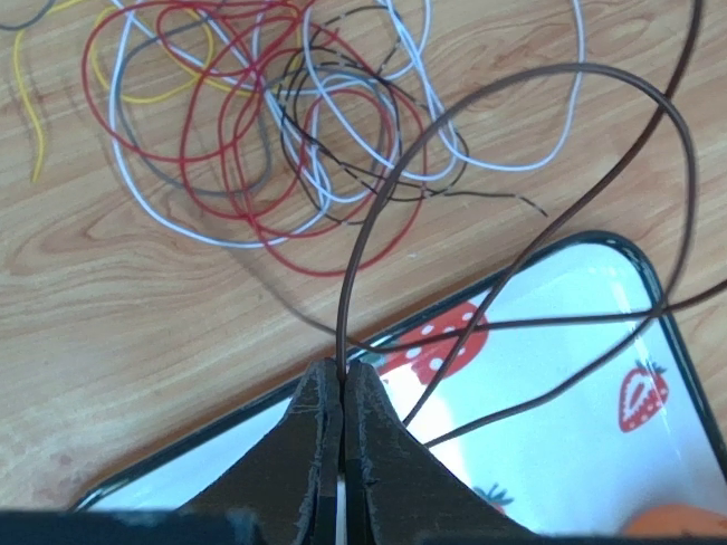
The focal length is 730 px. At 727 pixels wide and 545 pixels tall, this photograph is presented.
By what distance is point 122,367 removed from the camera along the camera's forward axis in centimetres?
35.1

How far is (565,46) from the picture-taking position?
417mm

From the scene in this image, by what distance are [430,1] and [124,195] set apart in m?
0.192

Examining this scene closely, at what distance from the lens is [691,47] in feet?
1.445

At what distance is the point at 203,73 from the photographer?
36.0cm

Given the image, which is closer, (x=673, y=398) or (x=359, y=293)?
(x=359, y=293)

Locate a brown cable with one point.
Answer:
[563,69]

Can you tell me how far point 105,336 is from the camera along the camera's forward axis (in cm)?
34.9

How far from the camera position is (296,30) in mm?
375

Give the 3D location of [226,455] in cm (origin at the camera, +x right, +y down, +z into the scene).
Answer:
(-6.9, 9.1, 35.7)

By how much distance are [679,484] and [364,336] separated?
0.703 feet

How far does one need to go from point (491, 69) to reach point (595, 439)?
21.8cm

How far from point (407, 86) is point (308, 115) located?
5.9cm

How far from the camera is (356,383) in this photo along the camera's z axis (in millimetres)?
125

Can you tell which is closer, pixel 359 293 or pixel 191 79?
pixel 191 79

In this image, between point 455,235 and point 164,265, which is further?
point 455,235

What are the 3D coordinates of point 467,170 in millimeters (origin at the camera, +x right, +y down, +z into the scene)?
(57, -56, 401)

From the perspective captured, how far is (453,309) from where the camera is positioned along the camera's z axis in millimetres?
383
